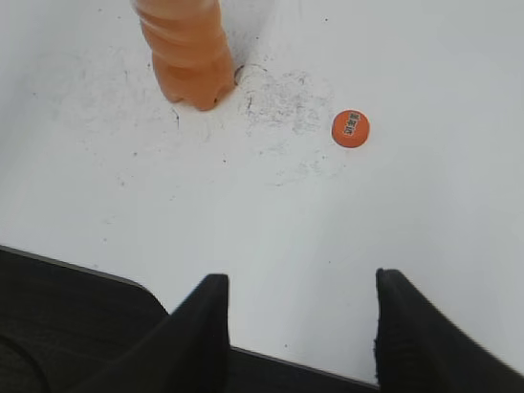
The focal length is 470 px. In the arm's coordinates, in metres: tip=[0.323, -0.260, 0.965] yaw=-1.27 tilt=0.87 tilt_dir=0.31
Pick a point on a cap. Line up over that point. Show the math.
Cap: at (351, 129)
Where the gripper would land: (301, 385)
Error right in the image ≈ 0.040 m
Error up in the image ≈ 0.180 m
Image right, in the arm's axes = (cos(yaw), sin(yaw)) = (cos(-1.27), sin(-1.27)) = (0.296, -0.955)
Image up, in the arm's axes = (-sin(yaw), cos(yaw)) = (0.955, 0.296)
Move = error right * image right + error up * image up = 0.040 * (0.296, -0.955) + 0.180 * (0.955, 0.296) = (0.184, 0.015) m
New position = tip + move = (0.323, -0.260) + (0.184, 0.015) = (0.507, -0.245) m
Length of the move = sqrt(0.184^2 + 0.015^2) = 0.185 m
Already lined up (within 0.02 m)? 0.185 >= 0.02, so no
